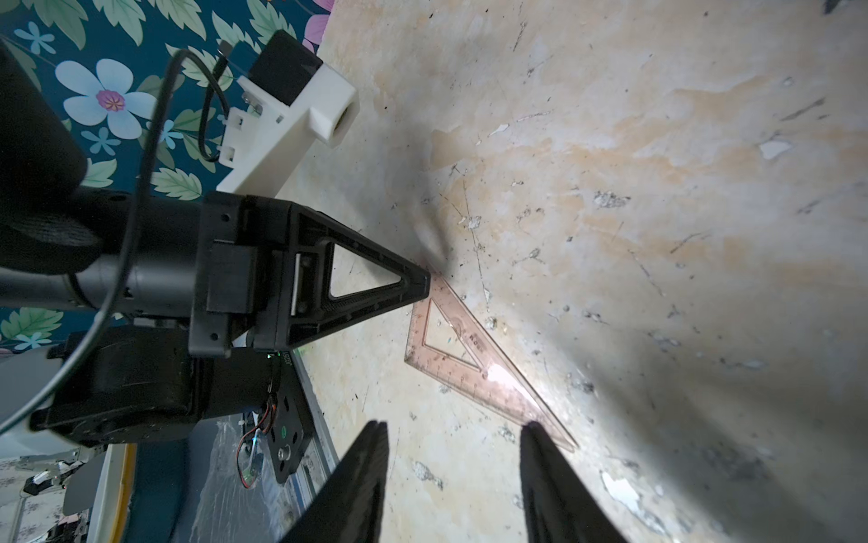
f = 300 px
**In the photo, does the ruler appear to the left of the hand? Return JSON.**
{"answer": false}

**How far must the jaws travel forward to reach the level of the ruler, in cm? Return JSON.**
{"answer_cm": 5.9}

